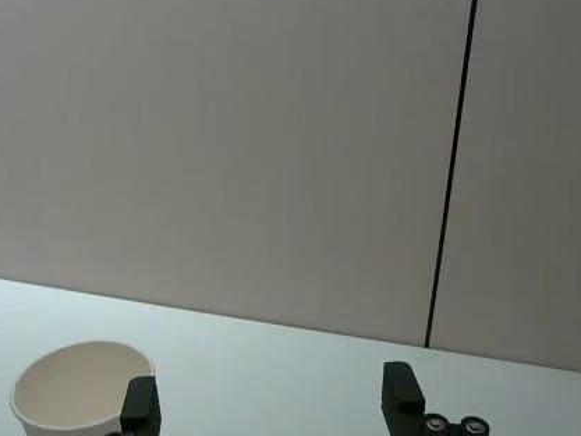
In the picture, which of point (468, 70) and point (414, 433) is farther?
point (468, 70)

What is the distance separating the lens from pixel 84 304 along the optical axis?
625 mm

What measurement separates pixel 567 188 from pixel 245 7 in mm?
318

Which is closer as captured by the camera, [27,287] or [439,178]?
[439,178]

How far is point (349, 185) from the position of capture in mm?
524

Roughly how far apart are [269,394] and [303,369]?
4.9 cm

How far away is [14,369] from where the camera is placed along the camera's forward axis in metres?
0.520

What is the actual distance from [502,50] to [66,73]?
1.331 ft

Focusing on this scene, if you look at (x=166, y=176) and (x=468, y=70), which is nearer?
(x=468, y=70)

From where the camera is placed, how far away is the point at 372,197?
52.4 centimetres

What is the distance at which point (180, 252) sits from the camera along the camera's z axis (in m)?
0.597

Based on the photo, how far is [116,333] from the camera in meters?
0.578

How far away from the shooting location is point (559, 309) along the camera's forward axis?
527 mm

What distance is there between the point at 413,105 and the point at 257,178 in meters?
0.162

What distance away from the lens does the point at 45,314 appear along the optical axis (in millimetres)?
604

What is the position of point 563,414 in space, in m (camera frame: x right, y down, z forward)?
(0.241, 0.174, 0.495)

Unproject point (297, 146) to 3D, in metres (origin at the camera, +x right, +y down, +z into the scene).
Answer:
(0.006, -0.067, 0.520)

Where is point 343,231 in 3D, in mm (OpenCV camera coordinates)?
(51, 14, 545)

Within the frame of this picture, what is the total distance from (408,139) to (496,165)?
0.255 feet

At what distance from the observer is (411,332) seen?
57.2 cm

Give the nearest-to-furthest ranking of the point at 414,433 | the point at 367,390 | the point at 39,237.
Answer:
the point at 414,433 → the point at 367,390 → the point at 39,237

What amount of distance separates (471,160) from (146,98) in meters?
0.310

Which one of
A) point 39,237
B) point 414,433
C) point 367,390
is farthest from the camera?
point 39,237
